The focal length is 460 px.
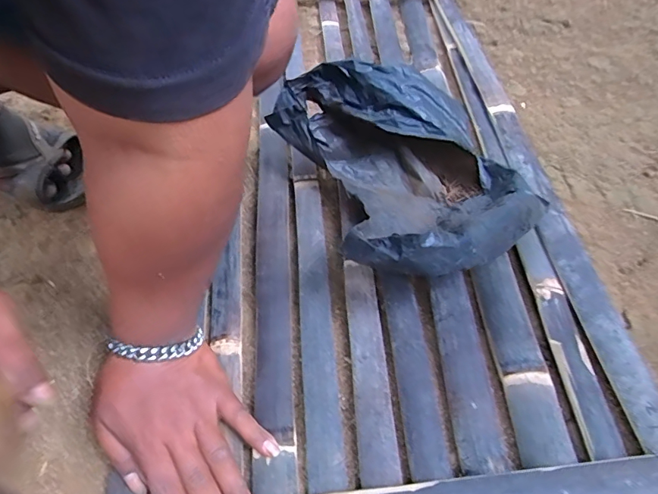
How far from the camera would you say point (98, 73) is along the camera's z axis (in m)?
0.182

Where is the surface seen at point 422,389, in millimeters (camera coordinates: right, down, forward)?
(82, 125, 404)

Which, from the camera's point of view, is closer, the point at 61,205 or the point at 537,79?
the point at 61,205

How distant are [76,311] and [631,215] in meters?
0.635

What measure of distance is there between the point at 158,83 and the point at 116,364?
0.259 metres

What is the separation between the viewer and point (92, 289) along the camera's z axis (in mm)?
485

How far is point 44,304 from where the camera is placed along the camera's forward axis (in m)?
0.468

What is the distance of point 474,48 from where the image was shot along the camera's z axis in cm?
74.0

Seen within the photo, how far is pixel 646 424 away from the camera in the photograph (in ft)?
1.270

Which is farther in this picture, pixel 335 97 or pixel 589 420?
pixel 335 97

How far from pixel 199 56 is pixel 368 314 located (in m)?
0.314

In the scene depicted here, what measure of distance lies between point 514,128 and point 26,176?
604 mm

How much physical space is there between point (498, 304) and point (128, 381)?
1.116ft

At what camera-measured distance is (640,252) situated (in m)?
0.538

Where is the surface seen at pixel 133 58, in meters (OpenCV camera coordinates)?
(-0.075, -0.072, 0.178)

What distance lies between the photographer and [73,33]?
0.567 feet

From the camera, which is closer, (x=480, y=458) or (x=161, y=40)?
(x=161, y=40)

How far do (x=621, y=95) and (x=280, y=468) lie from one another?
2.452 ft

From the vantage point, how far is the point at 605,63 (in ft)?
2.627

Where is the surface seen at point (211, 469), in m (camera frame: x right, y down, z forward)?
(-0.088, 0.167, 0.347)

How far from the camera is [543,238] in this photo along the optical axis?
0.508 meters

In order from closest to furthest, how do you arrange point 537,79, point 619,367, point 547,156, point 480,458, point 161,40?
point 161,40 < point 480,458 < point 619,367 < point 547,156 < point 537,79

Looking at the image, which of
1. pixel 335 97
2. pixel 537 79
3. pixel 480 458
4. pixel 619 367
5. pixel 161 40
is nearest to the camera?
pixel 161 40
